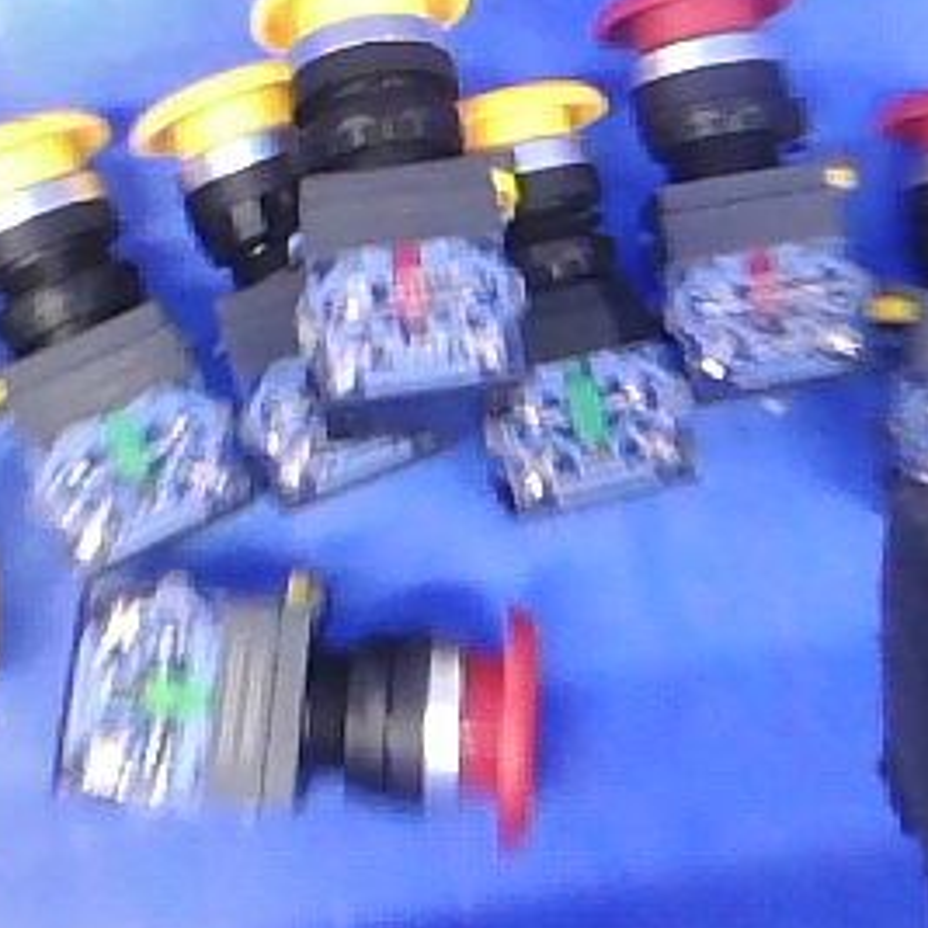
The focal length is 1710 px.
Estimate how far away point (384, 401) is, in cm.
26.7
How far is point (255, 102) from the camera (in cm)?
30.2
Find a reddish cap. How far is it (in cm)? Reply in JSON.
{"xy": [498, 682], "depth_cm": 28.3}
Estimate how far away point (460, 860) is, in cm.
30.1
